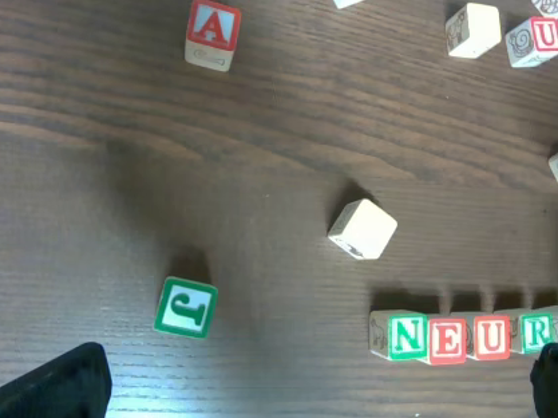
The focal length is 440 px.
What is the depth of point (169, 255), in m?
0.276
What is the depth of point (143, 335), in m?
0.267
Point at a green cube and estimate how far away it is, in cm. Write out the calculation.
Pixel: (188, 300)
Edge pixels: (180, 334), (192, 281)
Apparent size = √((192 − 180)² + (334 − 281)²) = 54 px
Physical size ≈ 3.1 cm
Depth = focal length × physical size ÷ apparent size = 440 × 3.1 ÷ 54 = 25.3 cm
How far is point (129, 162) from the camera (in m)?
0.275
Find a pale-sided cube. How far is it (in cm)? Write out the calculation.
Pixel: (473, 27)
Edge pixels: (446, 30), (501, 30)
Apparent size = 501 − 446 = 55 px
Physical size ≈ 4.2 cm
Depth = focal length × physical size ÷ apparent size = 440 × 4.2 ÷ 55 = 33.6 cm
